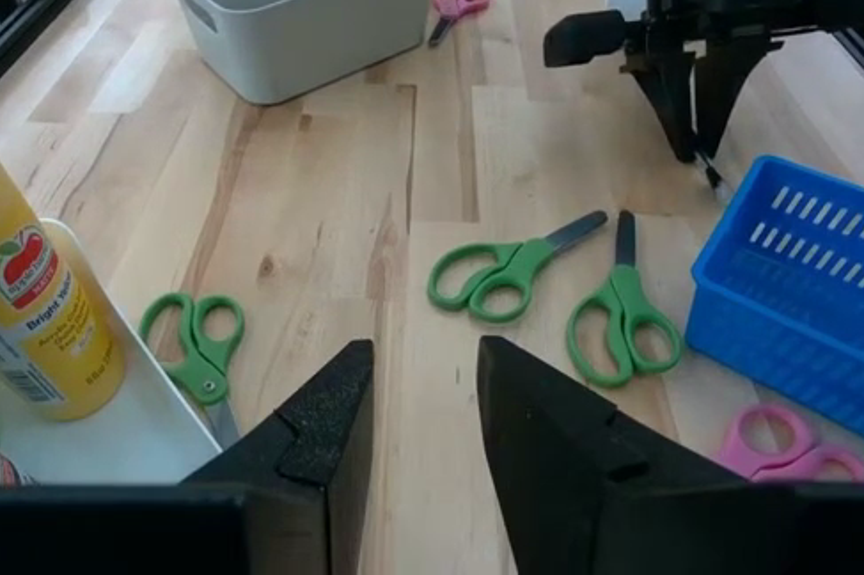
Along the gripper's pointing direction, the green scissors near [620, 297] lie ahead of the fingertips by 19.1 cm.
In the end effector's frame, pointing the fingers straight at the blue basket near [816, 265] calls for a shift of 23.5 cm to the right and 5.5 cm down.
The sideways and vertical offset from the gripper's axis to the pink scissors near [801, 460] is 18.0 cm to the right and 11.5 cm down.
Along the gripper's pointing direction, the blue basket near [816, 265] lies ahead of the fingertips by 20.0 cm.
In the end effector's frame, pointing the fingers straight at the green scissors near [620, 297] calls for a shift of 12.4 cm to the right and 7.0 cm down.
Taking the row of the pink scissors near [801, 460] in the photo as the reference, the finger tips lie above it.
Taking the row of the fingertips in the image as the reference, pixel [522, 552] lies below it.
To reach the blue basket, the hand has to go right.
